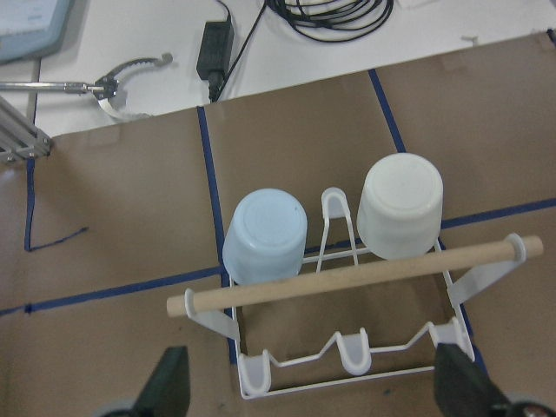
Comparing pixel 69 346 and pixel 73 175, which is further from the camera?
pixel 73 175

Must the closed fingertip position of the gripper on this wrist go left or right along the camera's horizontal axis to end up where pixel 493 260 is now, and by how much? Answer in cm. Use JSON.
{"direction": "right", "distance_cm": 12.8}

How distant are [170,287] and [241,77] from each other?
14.54 inches

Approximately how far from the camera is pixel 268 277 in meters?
0.33

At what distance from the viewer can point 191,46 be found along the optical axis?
0.70 m

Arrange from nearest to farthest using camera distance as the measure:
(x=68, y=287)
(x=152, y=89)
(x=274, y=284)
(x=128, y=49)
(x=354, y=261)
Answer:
(x=274, y=284) < (x=354, y=261) < (x=68, y=287) < (x=152, y=89) < (x=128, y=49)

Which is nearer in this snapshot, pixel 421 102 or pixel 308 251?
pixel 308 251

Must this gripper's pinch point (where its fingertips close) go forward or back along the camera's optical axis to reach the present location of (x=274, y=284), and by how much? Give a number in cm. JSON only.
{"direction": "forward", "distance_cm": 10.7}

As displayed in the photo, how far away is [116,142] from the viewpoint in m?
0.55

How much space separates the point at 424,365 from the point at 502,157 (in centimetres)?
25.7

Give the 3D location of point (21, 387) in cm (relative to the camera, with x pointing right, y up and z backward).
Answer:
(-28.1, -19.4, -43.6)

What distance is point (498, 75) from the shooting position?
519mm

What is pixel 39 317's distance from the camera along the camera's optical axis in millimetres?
464

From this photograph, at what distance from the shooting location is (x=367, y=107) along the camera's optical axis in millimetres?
523

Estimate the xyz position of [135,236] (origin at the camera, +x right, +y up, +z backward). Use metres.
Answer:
(-0.175, -0.034, -0.490)

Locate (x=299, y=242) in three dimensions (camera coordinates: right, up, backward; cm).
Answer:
(1.5, -2.7, -31.8)

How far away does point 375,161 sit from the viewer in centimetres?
49.2

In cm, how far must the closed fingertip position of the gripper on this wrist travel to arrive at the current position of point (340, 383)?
27.0

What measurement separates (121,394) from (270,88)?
473mm

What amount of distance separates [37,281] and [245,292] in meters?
0.34

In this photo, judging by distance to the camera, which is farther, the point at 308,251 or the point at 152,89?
the point at 152,89

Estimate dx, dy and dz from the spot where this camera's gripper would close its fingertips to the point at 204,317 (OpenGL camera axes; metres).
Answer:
(-0.068, -0.024, -0.144)

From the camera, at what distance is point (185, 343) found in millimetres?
433

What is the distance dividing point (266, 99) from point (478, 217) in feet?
0.99

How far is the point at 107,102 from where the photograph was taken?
0.66 m

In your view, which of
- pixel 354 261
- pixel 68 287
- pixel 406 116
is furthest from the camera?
pixel 406 116

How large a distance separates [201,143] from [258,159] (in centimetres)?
8.2
